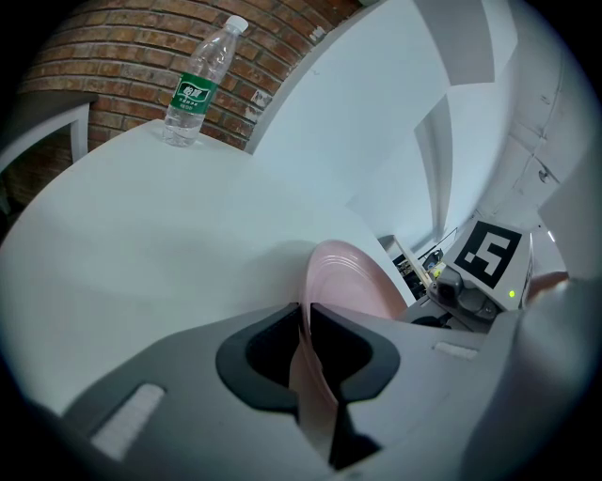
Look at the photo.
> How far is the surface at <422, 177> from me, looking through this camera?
Approx. 909 mm
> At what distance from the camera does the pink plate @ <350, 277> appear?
Approx. 223 mm
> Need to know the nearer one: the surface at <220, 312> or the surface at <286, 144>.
The surface at <220, 312>
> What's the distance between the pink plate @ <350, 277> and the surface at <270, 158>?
Approx. 364 mm
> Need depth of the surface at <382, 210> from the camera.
Approx. 1092 mm
